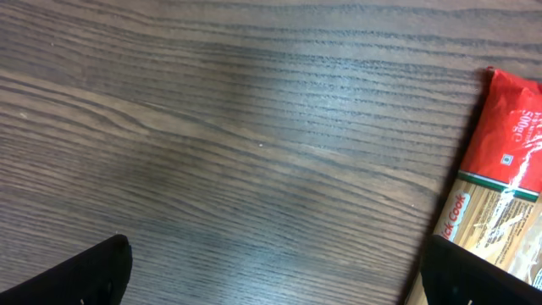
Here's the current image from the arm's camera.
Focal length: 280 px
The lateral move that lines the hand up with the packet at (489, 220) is 133 mm to the right.
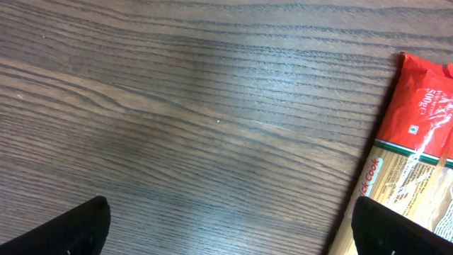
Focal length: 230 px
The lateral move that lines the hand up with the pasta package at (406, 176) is 131 mm to the right.
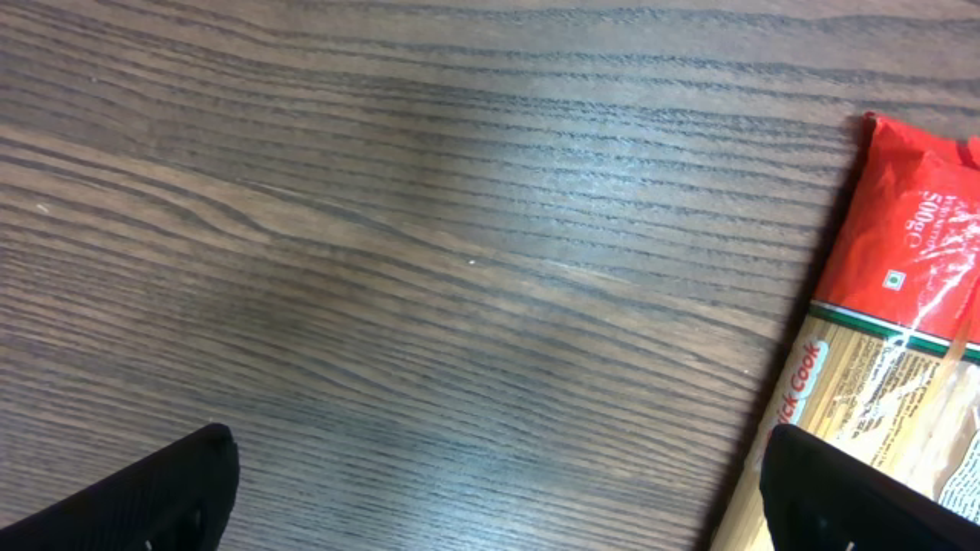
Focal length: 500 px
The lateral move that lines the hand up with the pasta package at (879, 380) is 131 mm to the right.
